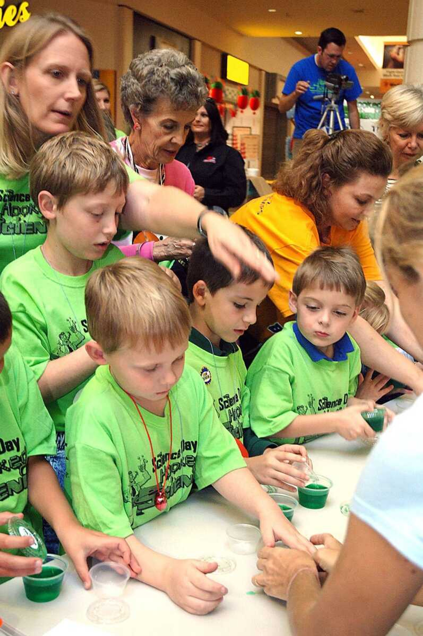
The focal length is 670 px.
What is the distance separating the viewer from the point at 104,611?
47.1 inches

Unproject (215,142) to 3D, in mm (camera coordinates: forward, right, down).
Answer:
(5039, 31, -1324)

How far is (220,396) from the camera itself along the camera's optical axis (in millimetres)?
1952

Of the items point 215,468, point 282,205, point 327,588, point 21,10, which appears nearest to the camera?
point 327,588

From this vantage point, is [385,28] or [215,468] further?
[385,28]

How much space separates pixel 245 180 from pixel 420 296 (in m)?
4.49

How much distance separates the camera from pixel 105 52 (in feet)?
31.9

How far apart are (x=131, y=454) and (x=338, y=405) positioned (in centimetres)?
100

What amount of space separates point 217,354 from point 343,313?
0.47 m

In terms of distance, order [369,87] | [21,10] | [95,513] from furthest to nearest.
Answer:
[369,87], [21,10], [95,513]

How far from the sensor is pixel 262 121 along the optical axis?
55.7 feet

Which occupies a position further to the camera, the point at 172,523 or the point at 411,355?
the point at 411,355

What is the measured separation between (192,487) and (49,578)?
551 mm

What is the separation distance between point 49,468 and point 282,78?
1760cm

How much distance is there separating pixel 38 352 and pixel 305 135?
1.76 m

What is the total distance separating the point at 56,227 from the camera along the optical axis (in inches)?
70.2

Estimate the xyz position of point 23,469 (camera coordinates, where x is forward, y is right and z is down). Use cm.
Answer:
(150, -42, 34)

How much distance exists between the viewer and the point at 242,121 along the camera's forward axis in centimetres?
1572

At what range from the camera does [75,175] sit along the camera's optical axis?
1.74 meters

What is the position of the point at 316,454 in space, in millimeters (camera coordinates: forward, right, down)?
(2002, 315, 410)

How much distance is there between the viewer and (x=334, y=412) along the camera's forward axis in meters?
2.03

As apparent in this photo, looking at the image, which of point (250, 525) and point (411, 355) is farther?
point (411, 355)

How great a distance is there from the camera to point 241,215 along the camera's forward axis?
283 centimetres
